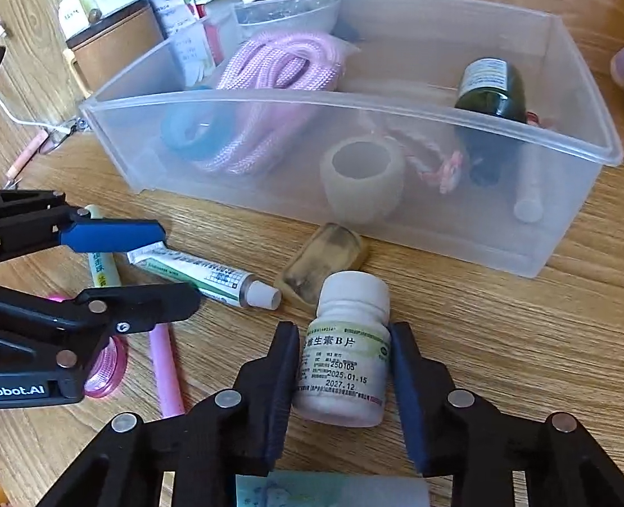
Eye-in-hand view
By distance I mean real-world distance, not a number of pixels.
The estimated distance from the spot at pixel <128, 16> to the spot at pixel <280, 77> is 0.17 m.
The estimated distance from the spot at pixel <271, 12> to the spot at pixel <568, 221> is 0.26 m.
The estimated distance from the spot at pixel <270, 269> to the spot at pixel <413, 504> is 0.12 m.
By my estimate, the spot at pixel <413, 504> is 0.08 m from the camera.
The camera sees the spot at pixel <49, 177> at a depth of 0.29 m.
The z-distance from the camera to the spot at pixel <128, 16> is 0.22 m.
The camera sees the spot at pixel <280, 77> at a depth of 0.20 m.
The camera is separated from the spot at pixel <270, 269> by 0.16 m.
